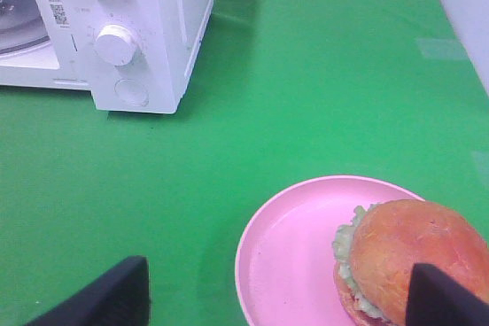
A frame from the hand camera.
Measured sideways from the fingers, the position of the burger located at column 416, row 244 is 9.1 cm to the right.
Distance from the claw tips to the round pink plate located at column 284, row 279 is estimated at 27.4 cm.
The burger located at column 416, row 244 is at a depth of 29.2 cm.
